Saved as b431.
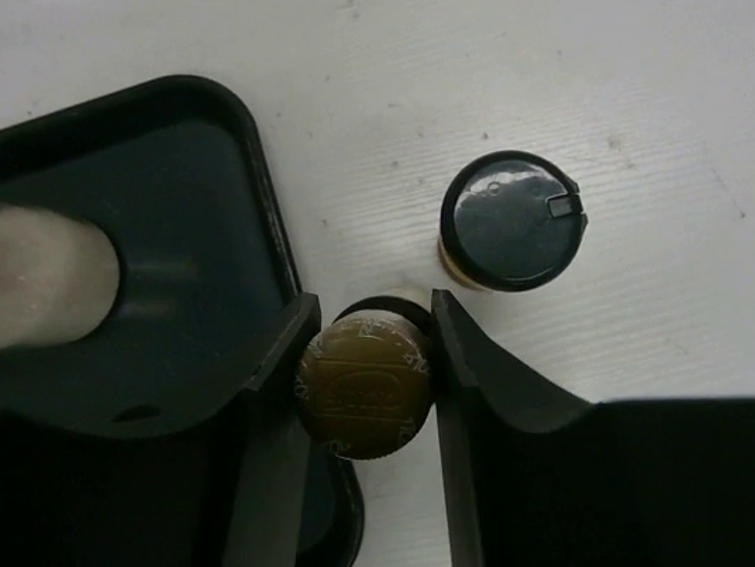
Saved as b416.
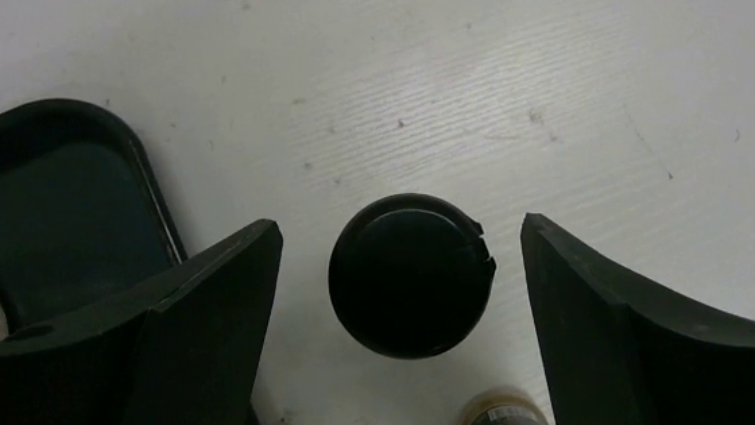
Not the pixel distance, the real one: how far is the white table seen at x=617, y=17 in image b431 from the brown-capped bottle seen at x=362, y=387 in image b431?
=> Approx. 24.1 centimeters
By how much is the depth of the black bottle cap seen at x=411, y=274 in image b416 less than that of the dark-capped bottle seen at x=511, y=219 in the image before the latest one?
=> 2.7 centimeters
